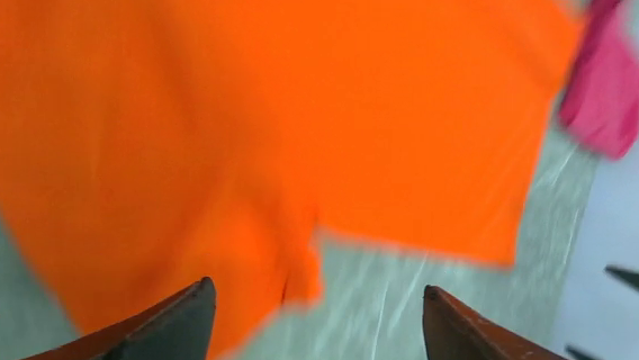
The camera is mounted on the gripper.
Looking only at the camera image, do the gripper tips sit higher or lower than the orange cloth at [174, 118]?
lower
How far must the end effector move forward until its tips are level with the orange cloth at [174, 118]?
4.9 in
